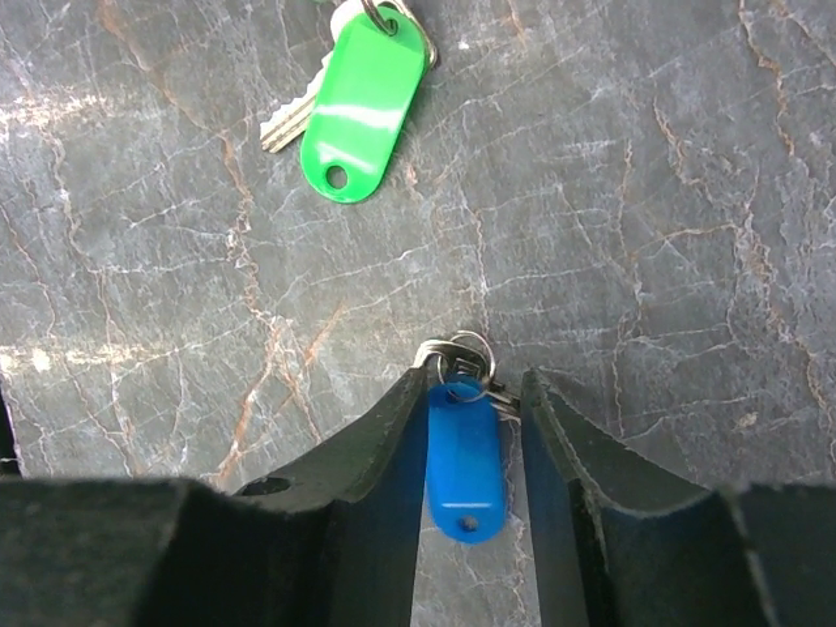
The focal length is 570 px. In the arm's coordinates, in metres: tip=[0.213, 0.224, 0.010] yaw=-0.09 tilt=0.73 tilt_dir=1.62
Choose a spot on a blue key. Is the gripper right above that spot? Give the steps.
Blue key: pixel (464, 477)
Spot straight below the gripper: (473, 378)
Error right in the image ≈ -0.002 m
Error up in the image ≈ -0.025 m
Image right, in the arm's axes = (cos(yaw), sin(yaw)) = (cos(-0.09), sin(-0.09)) = (0.996, -0.090)
Image up, in the arm's axes = (-sin(yaw), cos(yaw)) = (0.090, 0.996)
Move = error right × image right + error up × image up = -0.002 × (0.996, -0.090) + (-0.025) × (0.090, 0.996) = (-0.004, -0.025) m
Goal = tip + move = (0.213, 0.224) + (-0.004, -0.025) = (0.209, 0.199) m
Length of the move = √((-0.004)² + (-0.025)²) = 0.025 m
Lined up (within 0.02 m)? 0.025 ≥ 0.02, so no
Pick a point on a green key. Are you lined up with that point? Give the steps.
Green key: pixel (379, 62)
Spot straight below the gripper: (473, 378)
Error right in the image ≈ -0.022 m
Error up in the image ≈ 0.079 m
Image right, in the arm's axes = (cos(yaw), sin(yaw)) = (cos(-0.09), sin(-0.09)) = (0.996, -0.090)
Image up, in the arm's axes = (-sin(yaw), cos(yaw)) = (0.090, 0.996)
Move = error right × image right + error up × image up = -0.022 × (0.996, -0.090) + 0.079 × (0.090, 0.996) = (-0.015, 0.081) m
Goal = tip + move = (0.213, 0.224) + (-0.015, 0.081) = (0.198, 0.305) m
Length of the move = √((-0.015)² + 0.081²) = 0.082 m
Lined up (within 0.02 m)? 0.082 ≥ 0.02, so no
